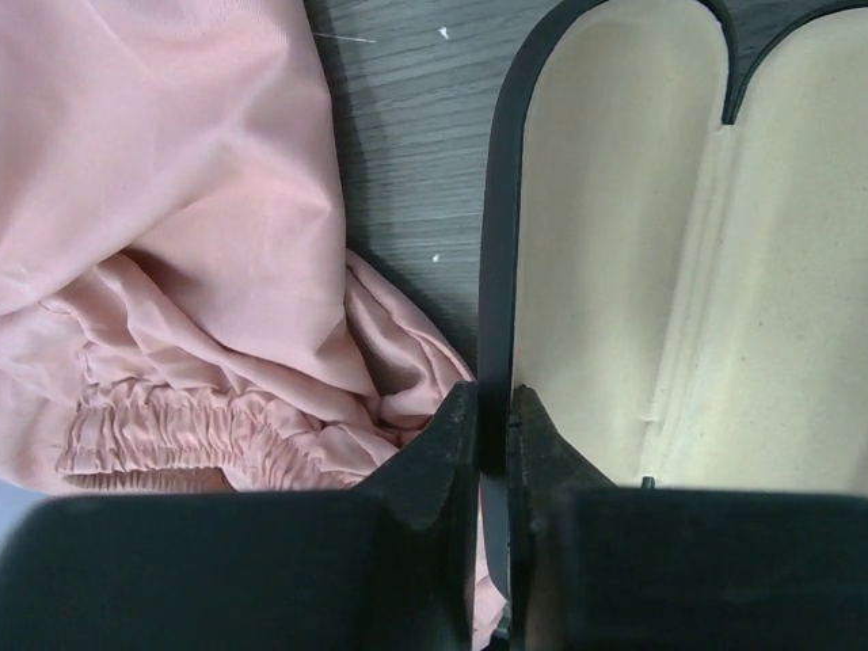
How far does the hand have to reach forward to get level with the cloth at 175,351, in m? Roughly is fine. 0.06 m
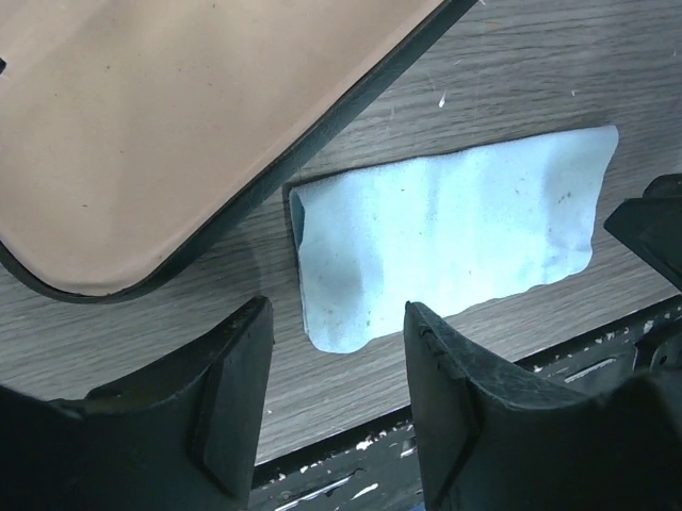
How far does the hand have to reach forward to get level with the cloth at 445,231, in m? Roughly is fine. 0.04 m
